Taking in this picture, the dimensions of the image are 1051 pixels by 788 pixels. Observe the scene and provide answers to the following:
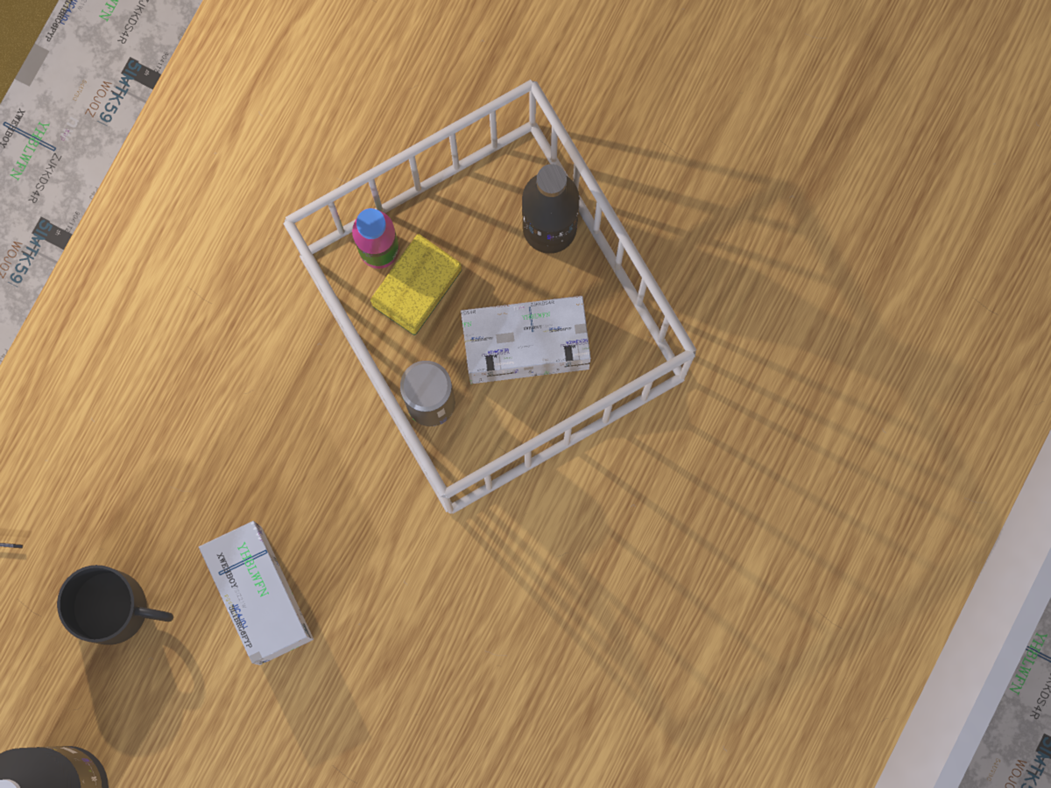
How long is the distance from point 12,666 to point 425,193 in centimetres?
67.9

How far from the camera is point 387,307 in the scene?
8.366 feet

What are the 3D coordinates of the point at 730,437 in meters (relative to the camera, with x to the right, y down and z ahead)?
(0.222, 0.047, 2.566)

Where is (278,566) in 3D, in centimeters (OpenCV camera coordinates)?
(-26.4, 18.3, 252.3)

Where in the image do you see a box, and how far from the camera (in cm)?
(525,340), 250.2 cm

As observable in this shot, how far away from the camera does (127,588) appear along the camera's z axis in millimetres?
2541

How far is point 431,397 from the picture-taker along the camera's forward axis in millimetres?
2438

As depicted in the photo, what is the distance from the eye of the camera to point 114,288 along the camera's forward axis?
8.499ft

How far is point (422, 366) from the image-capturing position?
244.2 cm

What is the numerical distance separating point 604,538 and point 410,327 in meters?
0.310

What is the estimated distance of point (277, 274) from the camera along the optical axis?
8.505 ft

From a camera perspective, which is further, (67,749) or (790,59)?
(790,59)

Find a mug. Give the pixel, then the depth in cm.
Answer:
(104, 605), 253.8 cm

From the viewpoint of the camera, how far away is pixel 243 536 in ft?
8.124

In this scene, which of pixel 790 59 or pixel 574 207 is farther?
pixel 790 59

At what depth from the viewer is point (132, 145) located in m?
2.613

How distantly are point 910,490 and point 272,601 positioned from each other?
0.694 m

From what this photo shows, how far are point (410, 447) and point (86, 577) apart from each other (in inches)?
14.62
